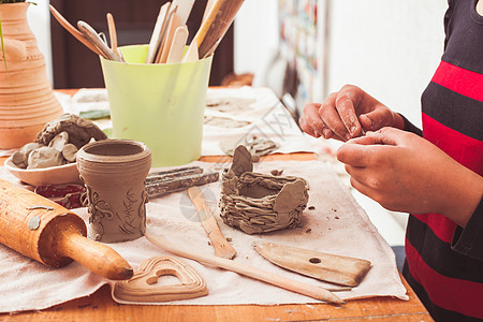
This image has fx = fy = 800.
For a two-finger grasp, how wide is the green plastic cup at (158,104)?
Options: 15.3 cm | 33.5 cm | 7.0 cm | 73.4 cm
15.3 cm
Which has the bigger maximum extent, the clay pot at (115,188) or the wooden modeling tool at (246,271)?
Options: the wooden modeling tool | the clay pot
the wooden modeling tool
how far the wooden modeling tool at (246,271) from the green plastic cup at (158,104)
Options: 215.0 cm | 59.7 cm | 31.5 cm | 113.3 cm
31.5 cm
Let me know the depth of the clay pot at (115,188).
Options: 155.8 cm | 77.2 cm
77.2 cm
Which has the larger depth value, the green plastic cup at (158,104) or the wooden modeling tool at (246,271)?
Options: the wooden modeling tool | the green plastic cup
the green plastic cup
Please give distance of the pottery knife at (316,263) from the clay pot at (115,188).
Options: 12.0 cm | 20.4 cm
20.4 cm
